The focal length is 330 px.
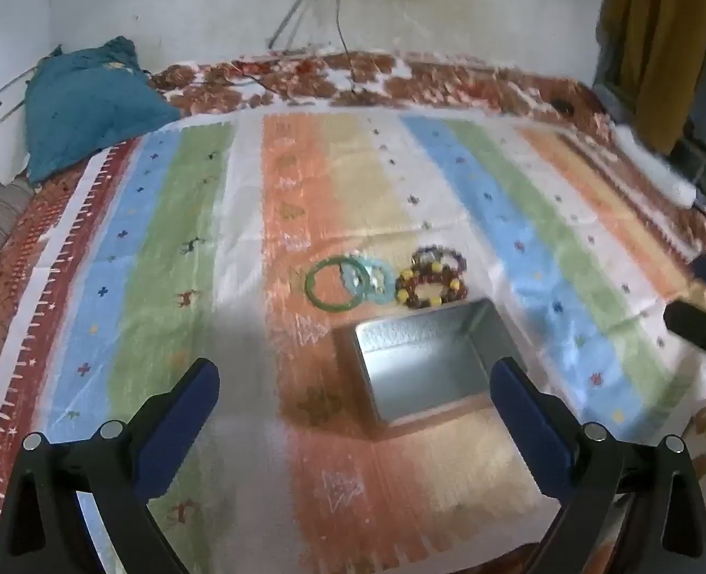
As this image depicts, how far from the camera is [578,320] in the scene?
1.244 ft

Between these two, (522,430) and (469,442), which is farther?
(469,442)

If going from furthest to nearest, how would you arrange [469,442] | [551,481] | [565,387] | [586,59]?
[586,59], [565,387], [469,442], [551,481]

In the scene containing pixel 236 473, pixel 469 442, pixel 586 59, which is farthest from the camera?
pixel 586 59

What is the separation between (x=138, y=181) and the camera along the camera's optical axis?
49.8 cm

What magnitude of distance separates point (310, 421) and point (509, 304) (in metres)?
0.279

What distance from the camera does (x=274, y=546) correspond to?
0.204 metres

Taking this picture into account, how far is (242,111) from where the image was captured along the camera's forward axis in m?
0.674

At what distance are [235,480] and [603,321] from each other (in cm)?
49.7

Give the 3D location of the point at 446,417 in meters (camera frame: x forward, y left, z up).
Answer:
(0.269, -0.081, -0.115)

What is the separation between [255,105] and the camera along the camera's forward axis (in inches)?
27.53

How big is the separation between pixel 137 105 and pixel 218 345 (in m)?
0.648

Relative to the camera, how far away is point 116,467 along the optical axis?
0.054 metres

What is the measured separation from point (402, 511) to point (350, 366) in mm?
151

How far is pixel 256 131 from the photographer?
2.013 ft

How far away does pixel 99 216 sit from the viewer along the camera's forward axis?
43.7cm

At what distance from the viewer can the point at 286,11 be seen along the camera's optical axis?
73.6cm

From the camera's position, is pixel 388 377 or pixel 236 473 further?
pixel 388 377

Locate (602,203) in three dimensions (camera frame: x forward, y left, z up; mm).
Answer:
(592, -577, 183)

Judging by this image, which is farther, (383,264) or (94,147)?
(94,147)

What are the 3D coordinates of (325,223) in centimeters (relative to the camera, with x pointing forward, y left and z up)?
(45.8, 3.8, 8.9)

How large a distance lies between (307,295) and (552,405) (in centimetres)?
31.7
